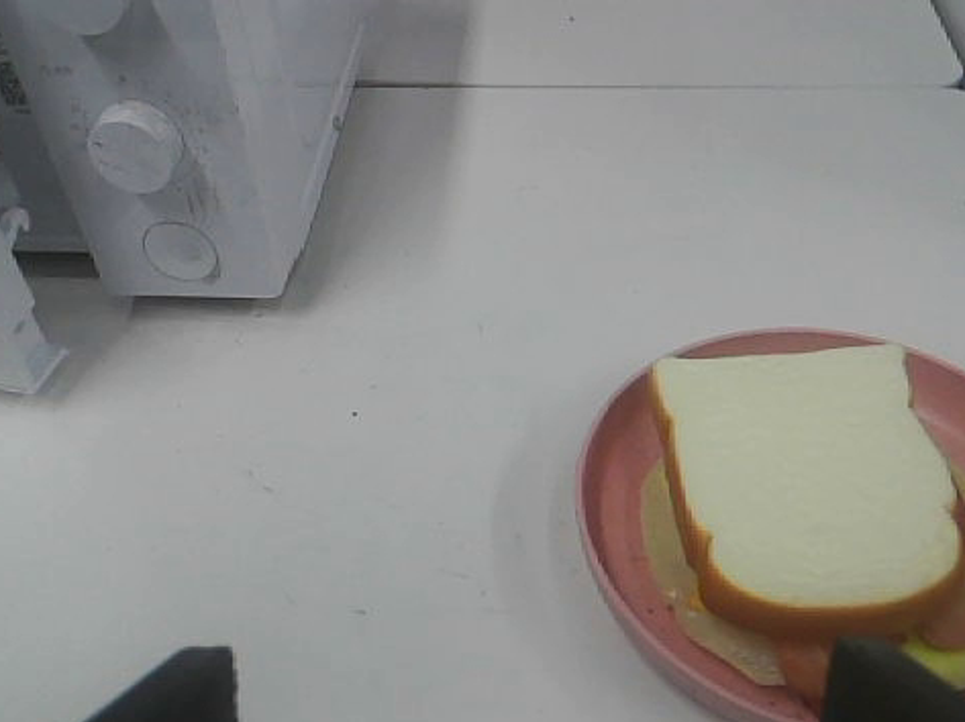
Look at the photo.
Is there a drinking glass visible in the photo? No, there is not.
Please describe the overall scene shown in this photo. A white work surface with small dark marks occupies most of the view, and a round pink dish holding a slice of bread on top of other food items sits at the lower right. At the upper left stands a white appliance-like object with round knobs on its front. Two dark gripper tips are partly visible along the bottom edge.
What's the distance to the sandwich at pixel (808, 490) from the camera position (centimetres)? That's 38.6cm.
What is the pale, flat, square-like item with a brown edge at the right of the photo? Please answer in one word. Bread
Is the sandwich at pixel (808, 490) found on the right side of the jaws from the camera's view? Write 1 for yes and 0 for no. 1
